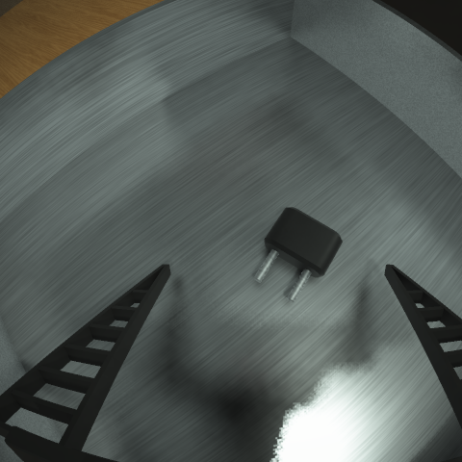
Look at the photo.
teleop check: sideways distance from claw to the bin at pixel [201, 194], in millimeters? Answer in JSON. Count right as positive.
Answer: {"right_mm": -44}
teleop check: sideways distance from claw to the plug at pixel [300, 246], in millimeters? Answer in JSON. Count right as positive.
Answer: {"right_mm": 11}
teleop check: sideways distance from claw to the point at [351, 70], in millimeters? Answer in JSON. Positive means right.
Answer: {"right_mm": 56}
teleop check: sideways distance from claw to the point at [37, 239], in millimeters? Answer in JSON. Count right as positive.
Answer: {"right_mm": -152}
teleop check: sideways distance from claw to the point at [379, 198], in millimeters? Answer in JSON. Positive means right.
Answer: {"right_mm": 62}
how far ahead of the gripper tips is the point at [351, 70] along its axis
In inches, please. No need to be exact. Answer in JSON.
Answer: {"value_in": 5}
